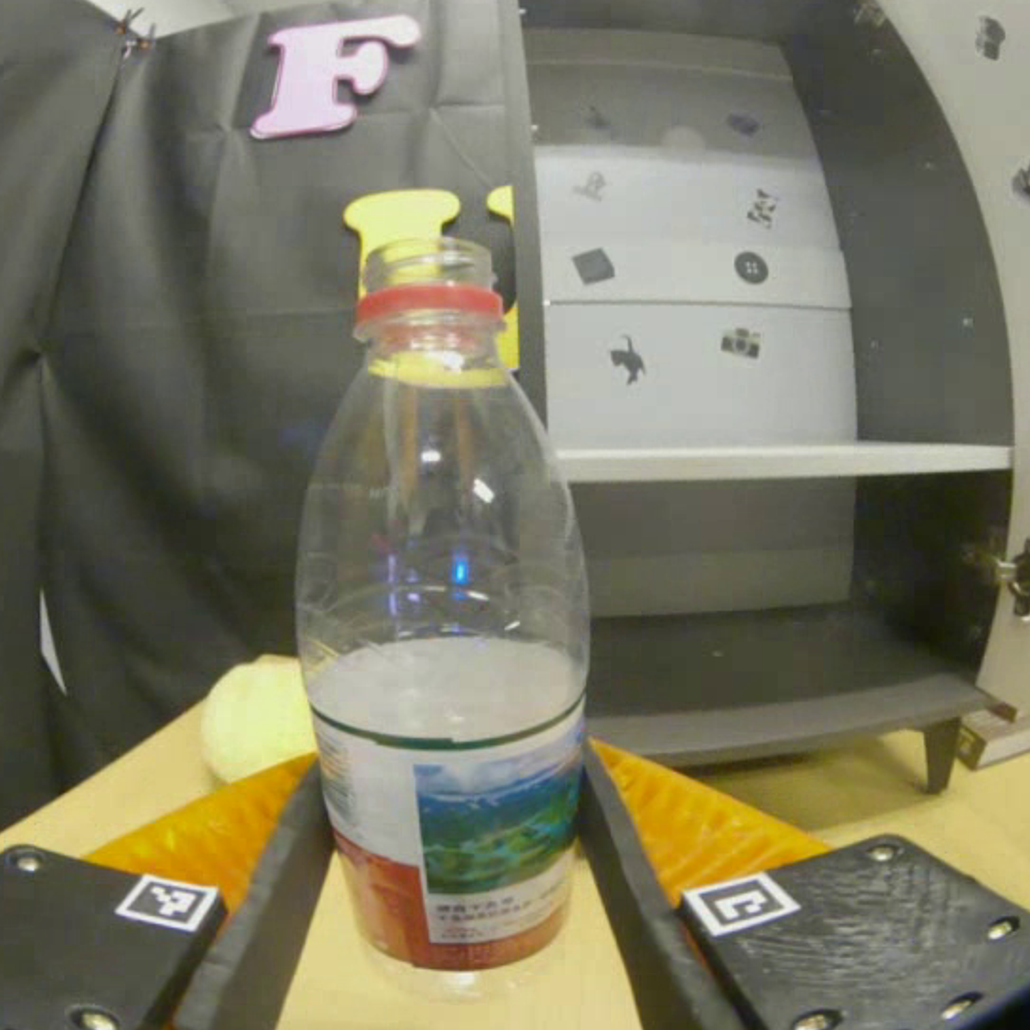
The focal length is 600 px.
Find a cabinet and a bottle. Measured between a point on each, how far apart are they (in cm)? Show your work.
Cabinet: at (763, 331), depth ~ 59.7 cm
Bottle: at (444, 596), depth ~ 9.8 cm
Offset across the image ~ 38.7 cm
Depth offset = 59.7 - 9.8 = 49.9 cm
Distance = sqrt(offset across the image**2 + depth offset**2) = sqrt(38.7**2 + 49.9**2) = 63.1 cm
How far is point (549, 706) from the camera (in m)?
0.100
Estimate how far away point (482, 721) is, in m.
0.094
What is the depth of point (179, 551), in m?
0.864
